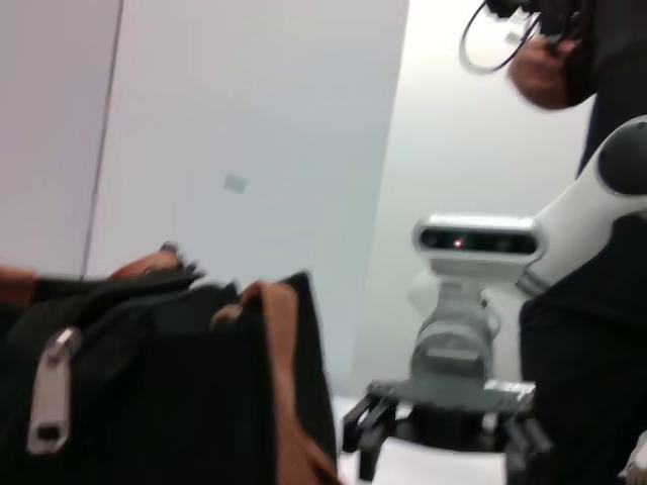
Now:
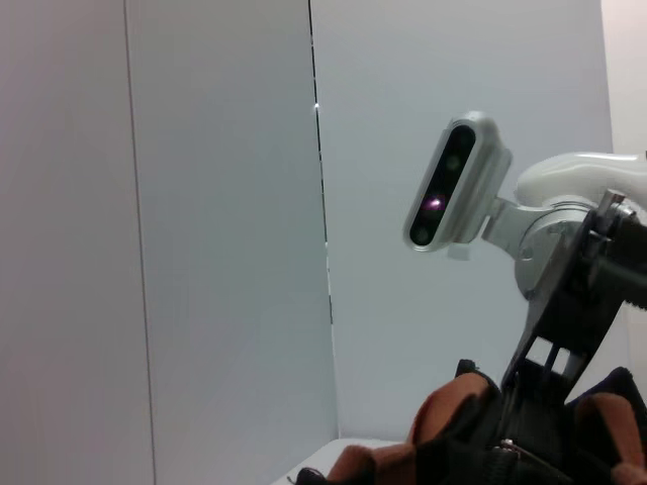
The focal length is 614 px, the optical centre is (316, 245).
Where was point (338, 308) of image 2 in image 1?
[100, 214]
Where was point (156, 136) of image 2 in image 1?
out of view
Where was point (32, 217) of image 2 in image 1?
out of view
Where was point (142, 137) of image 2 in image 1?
out of view
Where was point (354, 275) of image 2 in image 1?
[125, 183]
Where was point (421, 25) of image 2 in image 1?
out of view
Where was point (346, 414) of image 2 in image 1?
hidden
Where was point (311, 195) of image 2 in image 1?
[94, 87]
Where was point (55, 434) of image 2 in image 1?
out of view
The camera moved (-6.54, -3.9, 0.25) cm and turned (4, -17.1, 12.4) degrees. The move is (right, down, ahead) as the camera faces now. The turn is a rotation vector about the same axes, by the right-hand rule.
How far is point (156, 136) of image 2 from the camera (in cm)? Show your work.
Match in image 1: out of view, so can't triangulate
Depth by eye: about 62.8 cm
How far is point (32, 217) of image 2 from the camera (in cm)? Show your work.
Match in image 1: out of view, so can't triangulate
Depth by eye: about 49.7 cm
